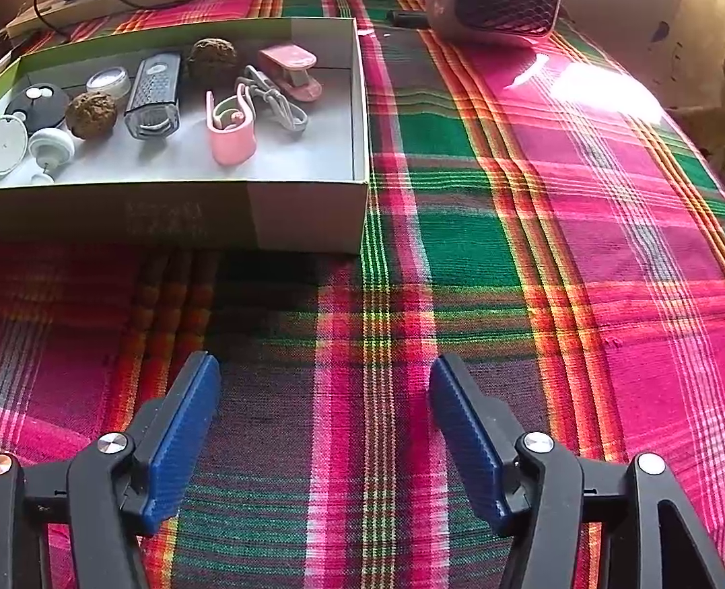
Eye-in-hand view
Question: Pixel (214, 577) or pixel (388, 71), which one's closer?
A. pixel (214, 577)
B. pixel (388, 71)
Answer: A

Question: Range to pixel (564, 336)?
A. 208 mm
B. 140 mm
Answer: B

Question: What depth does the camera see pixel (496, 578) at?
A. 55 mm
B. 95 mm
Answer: B

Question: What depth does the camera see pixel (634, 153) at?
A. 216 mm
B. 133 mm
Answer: A

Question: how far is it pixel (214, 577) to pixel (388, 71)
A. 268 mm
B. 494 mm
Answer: A

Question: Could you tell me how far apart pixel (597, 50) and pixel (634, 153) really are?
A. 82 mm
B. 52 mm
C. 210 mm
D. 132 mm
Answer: C

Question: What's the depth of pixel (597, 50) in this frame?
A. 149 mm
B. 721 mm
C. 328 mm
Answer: C

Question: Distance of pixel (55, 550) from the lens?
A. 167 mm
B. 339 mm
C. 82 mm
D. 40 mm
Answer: C

